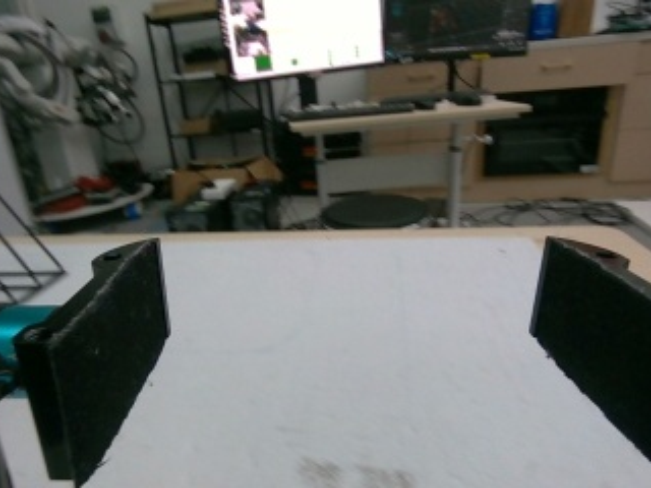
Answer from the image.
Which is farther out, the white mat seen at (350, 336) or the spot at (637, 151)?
spot at (637, 151)
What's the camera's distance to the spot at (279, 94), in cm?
317.1
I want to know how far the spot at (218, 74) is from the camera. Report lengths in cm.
294.0
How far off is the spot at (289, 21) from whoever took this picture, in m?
1.657
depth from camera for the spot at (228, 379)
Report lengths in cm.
26.1
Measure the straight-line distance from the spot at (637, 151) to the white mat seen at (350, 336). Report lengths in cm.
274.3
